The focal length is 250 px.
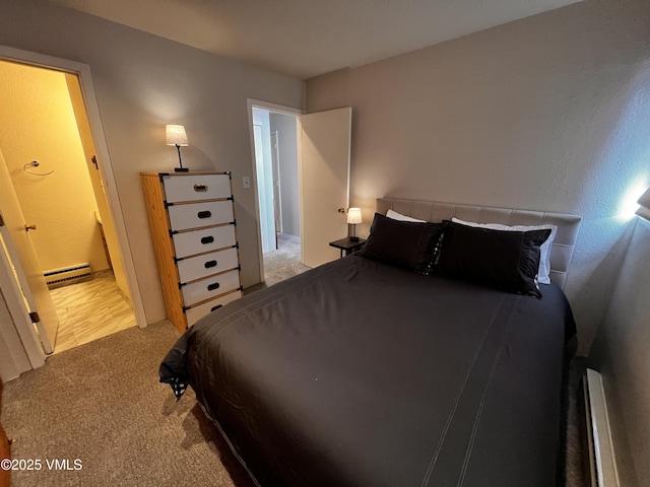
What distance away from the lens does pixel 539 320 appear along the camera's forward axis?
135cm

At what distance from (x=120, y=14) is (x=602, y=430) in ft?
12.0

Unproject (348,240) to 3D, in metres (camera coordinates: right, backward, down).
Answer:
(0.27, -2.93, -0.03)

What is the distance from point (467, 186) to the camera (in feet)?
7.14

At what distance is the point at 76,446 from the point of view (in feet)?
4.28

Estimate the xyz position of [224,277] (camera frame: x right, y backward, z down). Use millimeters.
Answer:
(-961, -2443, 327)

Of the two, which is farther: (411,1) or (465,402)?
(411,1)

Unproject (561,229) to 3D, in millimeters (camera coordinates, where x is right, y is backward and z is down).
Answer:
(1663, -1792, -97)

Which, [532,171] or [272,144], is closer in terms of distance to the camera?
[532,171]

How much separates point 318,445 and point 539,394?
809 mm

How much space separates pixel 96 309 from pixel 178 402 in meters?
1.74

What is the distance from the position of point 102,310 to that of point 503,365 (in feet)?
10.9

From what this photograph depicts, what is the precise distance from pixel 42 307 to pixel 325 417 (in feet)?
8.16

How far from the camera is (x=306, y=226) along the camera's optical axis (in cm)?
350

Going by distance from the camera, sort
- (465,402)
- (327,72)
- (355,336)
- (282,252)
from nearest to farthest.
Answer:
1. (465,402)
2. (355,336)
3. (327,72)
4. (282,252)

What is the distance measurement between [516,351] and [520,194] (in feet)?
4.51

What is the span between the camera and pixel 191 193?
6.77ft

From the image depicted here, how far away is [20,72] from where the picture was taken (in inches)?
101

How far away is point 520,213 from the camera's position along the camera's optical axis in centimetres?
194

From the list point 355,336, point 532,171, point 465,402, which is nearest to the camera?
point 465,402

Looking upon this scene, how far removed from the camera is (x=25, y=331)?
1749mm

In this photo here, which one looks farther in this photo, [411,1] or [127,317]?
[127,317]

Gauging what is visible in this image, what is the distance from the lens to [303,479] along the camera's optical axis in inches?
30.4
